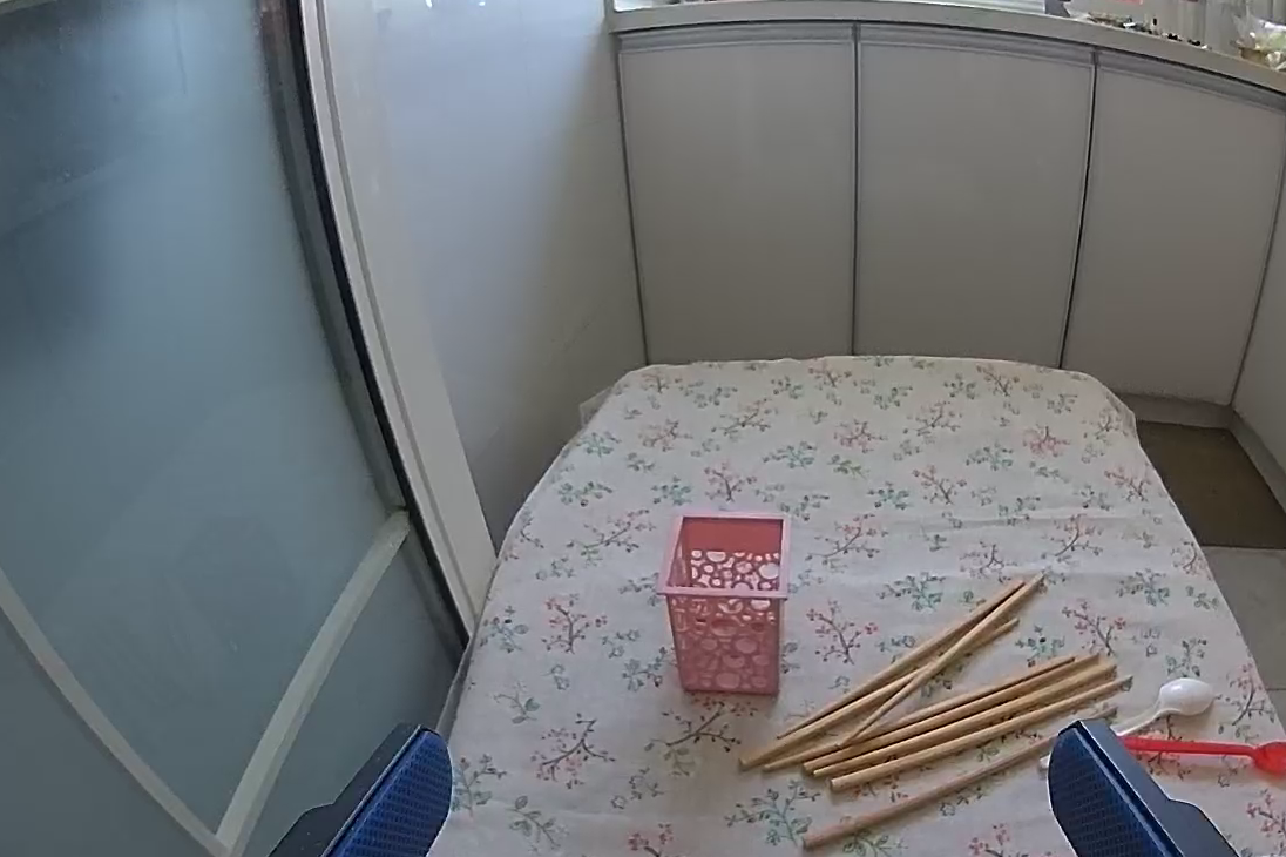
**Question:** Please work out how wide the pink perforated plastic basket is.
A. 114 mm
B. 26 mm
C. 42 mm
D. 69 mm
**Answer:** D. 69 mm

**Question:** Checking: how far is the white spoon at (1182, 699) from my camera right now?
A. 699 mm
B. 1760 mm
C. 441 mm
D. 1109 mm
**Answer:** C. 441 mm

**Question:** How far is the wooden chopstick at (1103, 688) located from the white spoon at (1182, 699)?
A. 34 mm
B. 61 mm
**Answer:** B. 61 mm

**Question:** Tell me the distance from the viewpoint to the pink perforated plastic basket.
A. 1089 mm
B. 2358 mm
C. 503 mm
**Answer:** C. 503 mm

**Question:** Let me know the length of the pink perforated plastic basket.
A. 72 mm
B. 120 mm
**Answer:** B. 120 mm

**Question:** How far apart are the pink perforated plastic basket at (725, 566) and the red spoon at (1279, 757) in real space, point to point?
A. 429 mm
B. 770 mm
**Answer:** A. 429 mm

